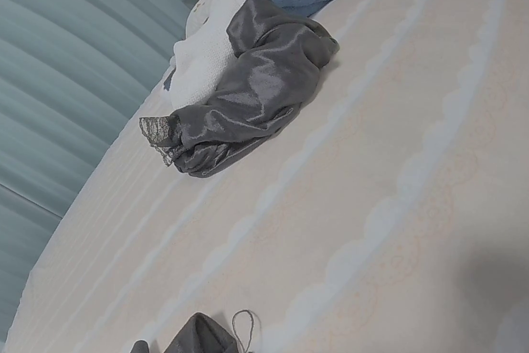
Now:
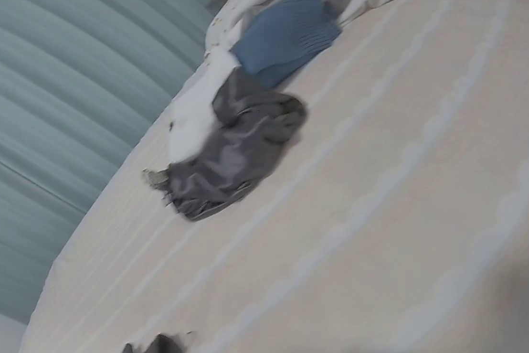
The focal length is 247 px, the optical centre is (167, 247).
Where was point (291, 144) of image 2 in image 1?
[330, 69]
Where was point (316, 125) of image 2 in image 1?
[354, 50]
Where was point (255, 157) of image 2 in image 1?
[293, 77]
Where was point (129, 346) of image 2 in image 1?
[141, 344]
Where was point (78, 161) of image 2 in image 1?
[54, 163]
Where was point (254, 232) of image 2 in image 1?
[313, 159]
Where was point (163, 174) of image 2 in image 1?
[166, 123]
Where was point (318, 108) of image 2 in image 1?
[348, 39]
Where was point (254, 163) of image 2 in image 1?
[292, 84]
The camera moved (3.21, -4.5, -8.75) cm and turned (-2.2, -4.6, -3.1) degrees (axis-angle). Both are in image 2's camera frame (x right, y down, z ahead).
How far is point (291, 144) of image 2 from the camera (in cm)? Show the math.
In image 1: (330, 69)
Lens distortion: too large to triangulate
Depth by eye ≈ 23.5 cm
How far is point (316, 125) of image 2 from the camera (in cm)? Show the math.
In image 1: (354, 50)
Lens distortion: too large to triangulate
Depth by eye ≈ 21.4 cm
